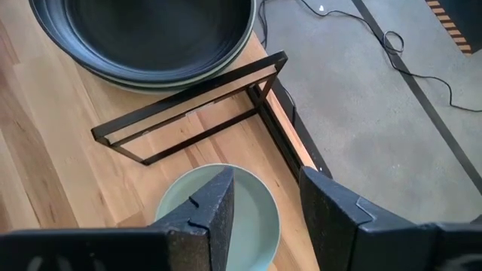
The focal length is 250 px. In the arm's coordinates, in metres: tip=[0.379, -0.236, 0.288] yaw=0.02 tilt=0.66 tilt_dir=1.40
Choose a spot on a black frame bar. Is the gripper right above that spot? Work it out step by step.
Black frame bar: pixel (276, 59)
Spot straight below the gripper: (225, 198)
Offset right in the picture ≈ 0.041 m
Offset up in the picture ≈ 0.140 m
Picture right, in the arm's axes = (cos(yaw), sin(yaw)) = (cos(0.02), sin(0.02)) = (1.000, 0.020)
Picture up, in the arm's axes = (-sin(yaw), cos(yaw)) = (-0.020, 1.000)
Move = offset right × picture right + offset up × picture up = 0.041 × (1.000, 0.020) + 0.140 × (-0.020, 1.000) = (0.038, 0.141) m
Target = tip + move = (0.379, -0.236) + (0.038, 0.141) = (0.417, -0.095) m
Length of the move = √(0.038² + 0.141²) = 0.146 m
Lined up (within 0.02 m)? 0.146 ≥ 0.02, so no
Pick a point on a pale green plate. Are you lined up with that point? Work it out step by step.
Pale green plate: pixel (254, 235)
Spot straight below the gripper: (225, 198)
Offset right in the picture ≈ 0.049 m
Offset up in the picture ≈ -0.057 m
Picture right, in the arm's axes = (cos(yaw), sin(yaw)) = (cos(0.02), sin(0.02)) = (1.000, 0.020)
Picture up, in the arm's axes = (-sin(yaw), cos(yaw)) = (-0.020, 1.000)
Move = offset right × picture right + offset up × picture up = 0.049 × (1.000, 0.020) + (-0.057) × (-0.020, 1.000) = (0.050, -0.056) m
Target = tip + move = (0.379, -0.236) + (0.050, -0.056) = (0.429, -0.292) m
Length of the move = √(0.050² + (-0.056)²) = 0.075 m
Lined up (within 0.02 m)? 0.075 ≥ 0.02, so no
